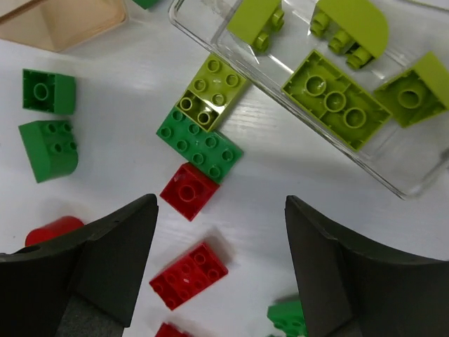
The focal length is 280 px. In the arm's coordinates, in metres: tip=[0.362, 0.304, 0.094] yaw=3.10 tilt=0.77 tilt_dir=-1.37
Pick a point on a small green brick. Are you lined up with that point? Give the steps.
Small green brick: at (49, 140)
Spot straight below the gripper: (244, 180)
Error right in the picture ≈ -0.149 m
Error up in the picture ≈ 0.031 m
Picture right, in the arm's axes = (cos(yaw), sin(yaw)) = (cos(3.10), sin(3.10)) = (-0.999, 0.042)
Picture up, in the arm's axes = (-sin(yaw), cos(yaw)) = (-0.042, -0.999)
Move = error right × picture right + error up × picture up = -0.149 × (-0.999, 0.042) + 0.031 × (-0.042, -0.999) = (0.148, -0.037) m
Goal = tip + move = (0.362, 0.304) + (0.148, -0.037) = (0.510, 0.267) m
Length of the move = √(0.148² + (-0.037)²) = 0.153 m
Lined up (within 0.02 m)? 0.153 ≥ 0.02, so no
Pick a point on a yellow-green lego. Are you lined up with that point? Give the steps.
Yellow-green lego: at (415, 96)
Spot straight below the gripper: (244, 180)
Error right in the picture ≈ 0.106 m
Error up in the picture ≈ 0.058 m
Picture right, in the arm's axes = (cos(yaw), sin(yaw)) = (cos(3.10), sin(3.10)) = (-0.999, 0.042)
Picture up, in the arm's axes = (-sin(yaw), cos(yaw)) = (-0.042, -0.999)
Move = error right × picture right + error up × picture up = 0.106 × (-0.999, 0.042) + 0.058 × (-0.042, -0.999) = (-0.108, -0.053) m
Goal = tip + move = (0.362, 0.304) + (-0.108, -0.053) = (0.254, 0.251) m
Length of the move = √((-0.108)² + (-0.053)²) = 0.120 m
Lined up (within 0.02 m)? 0.120 ≥ 0.02, so no
